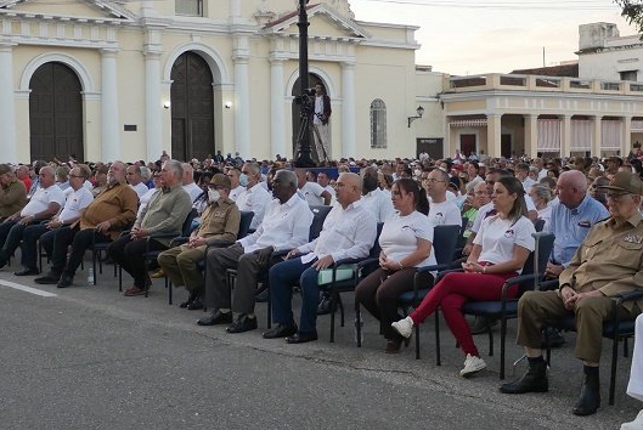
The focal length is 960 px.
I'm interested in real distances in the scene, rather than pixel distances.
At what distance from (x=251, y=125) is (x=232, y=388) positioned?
107 feet

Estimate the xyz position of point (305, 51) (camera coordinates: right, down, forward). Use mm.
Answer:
(-284, -2946, 17374)

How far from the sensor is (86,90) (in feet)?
115

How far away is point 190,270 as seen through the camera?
413 inches

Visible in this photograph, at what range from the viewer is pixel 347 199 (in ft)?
29.8

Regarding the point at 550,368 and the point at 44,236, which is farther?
the point at 44,236

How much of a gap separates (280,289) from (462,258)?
1.74 meters

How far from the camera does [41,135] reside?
113 ft

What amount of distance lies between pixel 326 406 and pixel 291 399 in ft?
1.04

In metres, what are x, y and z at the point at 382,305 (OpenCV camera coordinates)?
(0.52, 0.77, 8.17)

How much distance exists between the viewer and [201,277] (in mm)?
10610

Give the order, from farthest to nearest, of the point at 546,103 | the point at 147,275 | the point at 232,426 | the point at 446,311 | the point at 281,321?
the point at 546,103
the point at 147,275
the point at 281,321
the point at 446,311
the point at 232,426

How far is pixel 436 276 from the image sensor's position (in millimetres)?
8381

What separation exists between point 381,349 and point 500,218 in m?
1.59

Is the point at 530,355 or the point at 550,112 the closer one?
the point at 530,355

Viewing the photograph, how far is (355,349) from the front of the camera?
846cm

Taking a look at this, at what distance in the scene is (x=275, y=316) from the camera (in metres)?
9.05

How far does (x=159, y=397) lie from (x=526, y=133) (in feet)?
146

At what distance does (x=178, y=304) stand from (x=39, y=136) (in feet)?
82.3

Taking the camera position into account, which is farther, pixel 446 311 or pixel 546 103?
pixel 546 103

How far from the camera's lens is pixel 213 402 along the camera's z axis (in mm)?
6574

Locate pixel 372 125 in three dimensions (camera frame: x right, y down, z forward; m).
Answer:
(2.30, -4.02, 43.31)

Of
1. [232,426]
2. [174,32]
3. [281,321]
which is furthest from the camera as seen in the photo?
[174,32]
